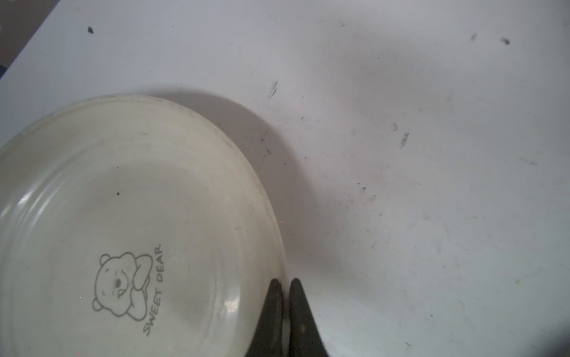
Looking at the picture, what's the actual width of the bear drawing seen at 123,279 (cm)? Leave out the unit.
3.2
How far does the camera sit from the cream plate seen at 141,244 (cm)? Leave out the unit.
12.7
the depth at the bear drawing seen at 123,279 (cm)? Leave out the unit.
12.4
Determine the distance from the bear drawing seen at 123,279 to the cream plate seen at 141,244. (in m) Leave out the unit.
0.022
